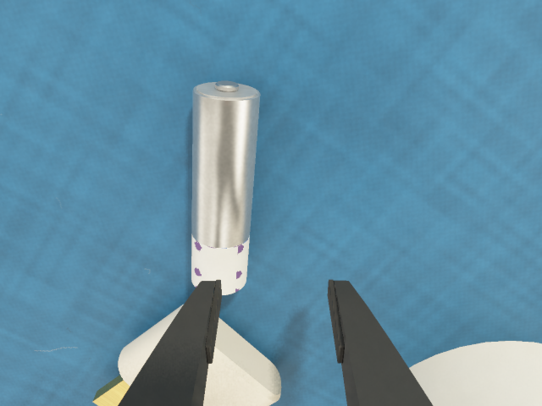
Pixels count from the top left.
Question: What's the distance to the battery near <223, 181> from the camera position? Use a full sentence.
Answer: The camera depth at the battery near <223, 181> is 4.0 inches.

Question: Determine the additional camera distance of pixel <251, 385> over pixel <255, 54>. Use a full sentence.
Answer: The camera's distance to pixel <251, 385> is greater than its distance to pixel <255, 54> by 1.1 inches.

Question: The plug near <227, 374> from the battery near <223, 181>, distance? Use a full sentence.
Answer: The straight-line distance between the plug near <227, 374> and the battery near <223, 181> is 2.3 inches.

Question: Compare pixel <209, 83> with the plug near <227, 374>: which one is closer to the camera? Use a full sentence.
Answer: In the depth comparison of pixel <209, 83> and the plug near <227, 374>, the closer one is pixel <209, 83>.

